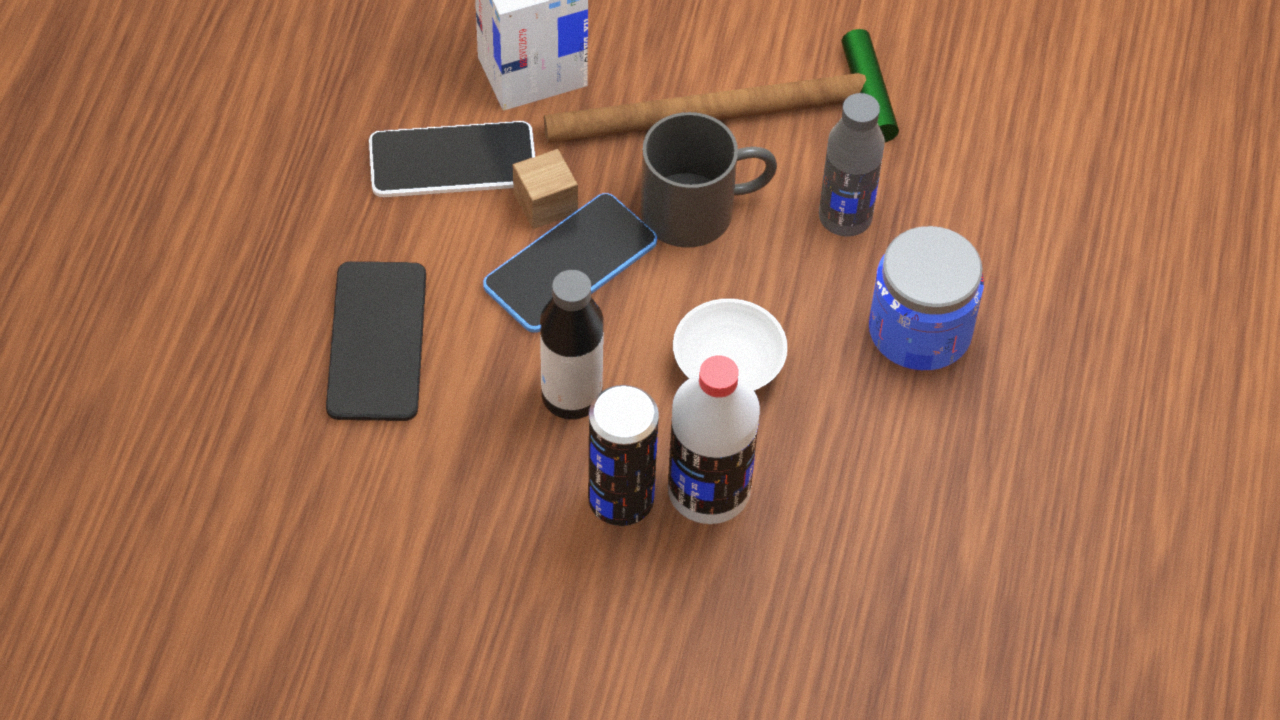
<question>The spot at 717,133 — depth? Measure in metres.</question>
<answer>2.24m</answer>
<question>I want to know how far the phone at 570,245 is from the camera. Measure in metres.</question>
<answer>2.25m</answer>
<question>Tell me the distance from the camera to the jar at 926,298. Measure in metres.</question>
<answer>2.12m</answer>
<question>distance from camera to the spot at 483,9? Measure in metres.</question>
<answer>2.29m</answer>
<question>Is the spot at 190,630 more distant from the camera than 4.6m? (Y/N)</question>
<answer>N</answer>
